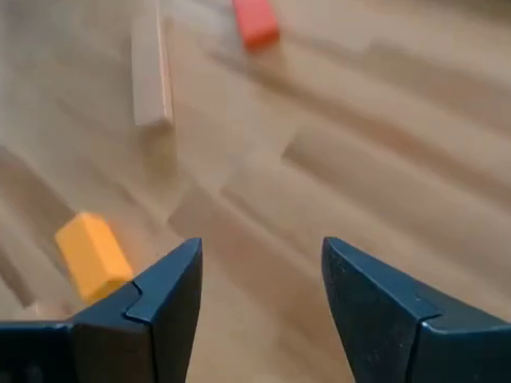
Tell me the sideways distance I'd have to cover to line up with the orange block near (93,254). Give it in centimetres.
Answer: 11.2 to the left
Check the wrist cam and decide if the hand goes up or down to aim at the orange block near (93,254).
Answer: down
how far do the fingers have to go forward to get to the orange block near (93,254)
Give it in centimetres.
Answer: 12.0
